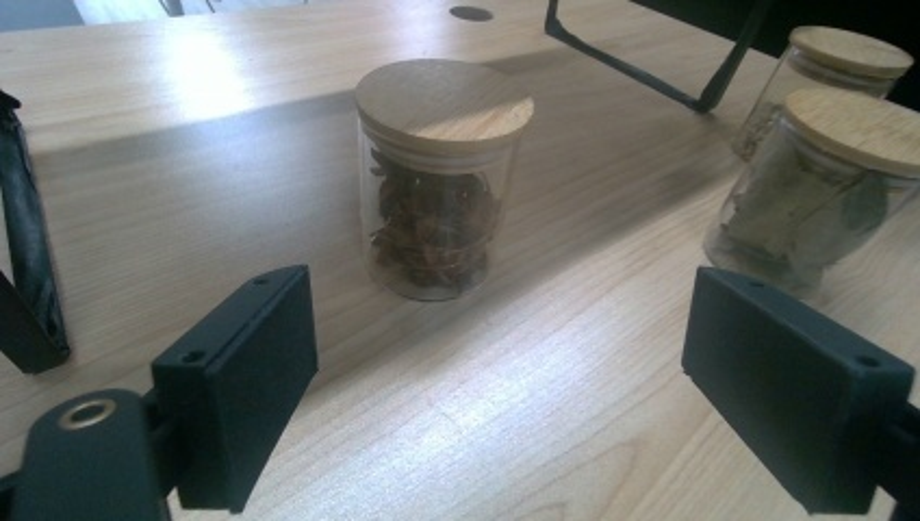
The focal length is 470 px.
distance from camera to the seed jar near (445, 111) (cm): 17
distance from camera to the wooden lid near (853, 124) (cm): 20
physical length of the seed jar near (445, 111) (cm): 10
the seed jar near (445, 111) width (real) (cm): 6
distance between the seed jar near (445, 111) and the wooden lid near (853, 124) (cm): 18
